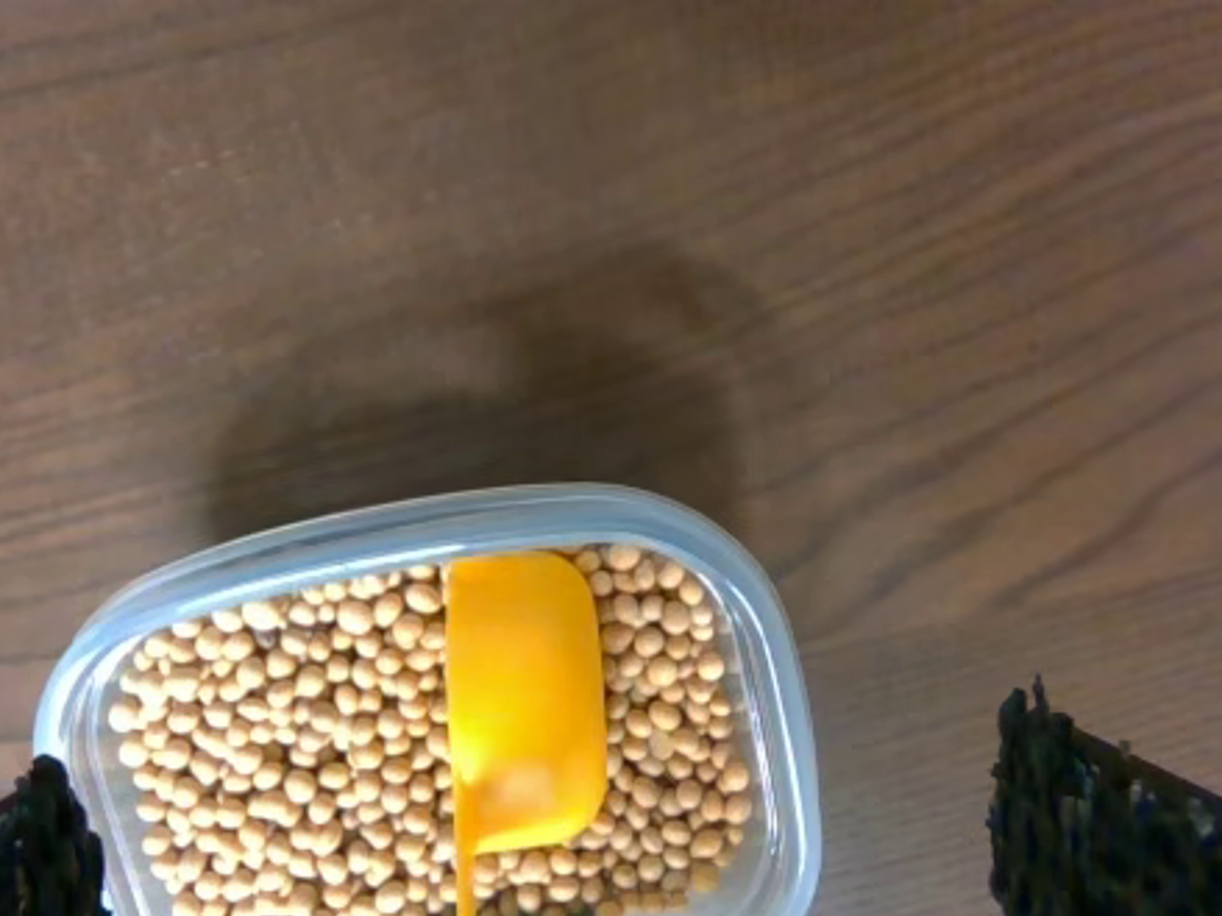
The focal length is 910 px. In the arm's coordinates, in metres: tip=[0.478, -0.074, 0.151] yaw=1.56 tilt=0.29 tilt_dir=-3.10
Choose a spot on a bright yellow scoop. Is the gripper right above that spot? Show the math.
Bright yellow scoop: at (521, 630)
Going straight down, the gripper lands at: (519, 599)
Error right in the picture: about 0.000 m
Error up in the picture: about -0.006 m
Picture right, in the arm's axes = (cos(yaw), sin(yaw)) = (cos(1.56), sin(1.56)) = (0.011, 1.000)
Picture up, in the arm's axes = (-sin(yaw), cos(yaw)) = (-1.000, 0.011)
Move = error right * picture right + error up * picture up = 0.000 * (0.011, 1.000) + (-0.006) * (-1.000, 0.011) = (0.006, 0.000) m
New position = tip + move = (0.478, -0.074) + (0.006, 0.000) = (0.484, -0.074) m
Length of the move = sqrt(0.006^2 + 0.000^2) = 0.006 m
Lined up (within 0.02 m)? 0.006 < 0.02, so yes
